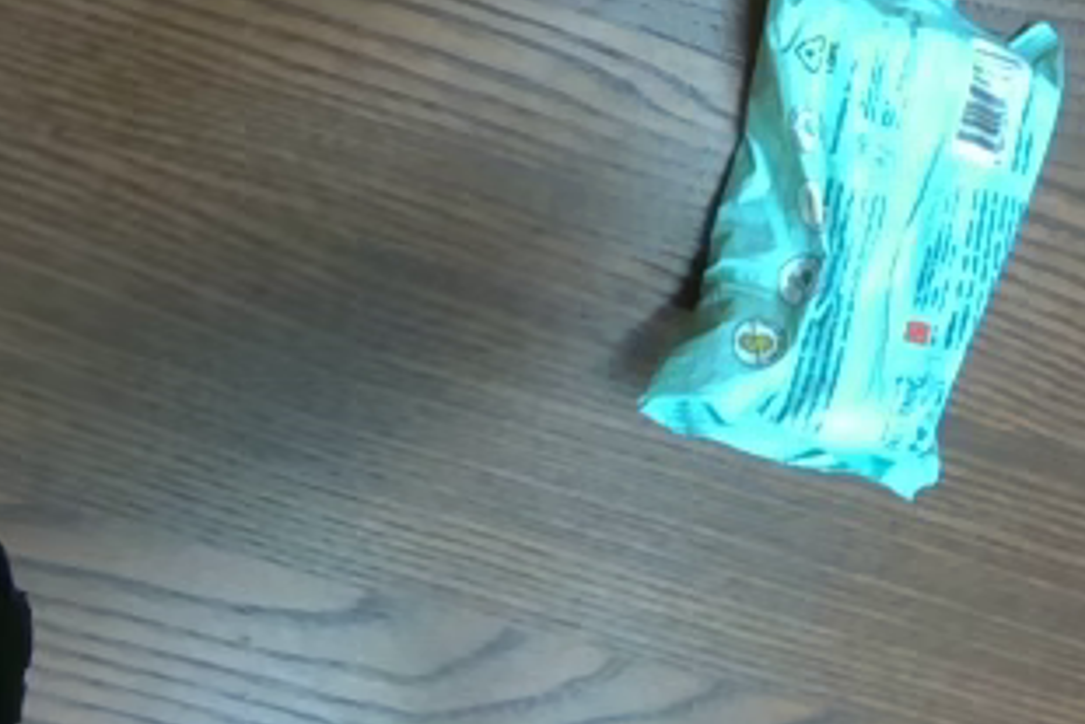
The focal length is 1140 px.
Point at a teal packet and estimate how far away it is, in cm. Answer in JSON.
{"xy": [897, 110], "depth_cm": 26.9}
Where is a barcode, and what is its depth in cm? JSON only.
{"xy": [995, 68], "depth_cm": 27.4}
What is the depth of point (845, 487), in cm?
31.0
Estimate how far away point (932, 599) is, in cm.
31.7
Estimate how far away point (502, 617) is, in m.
0.307
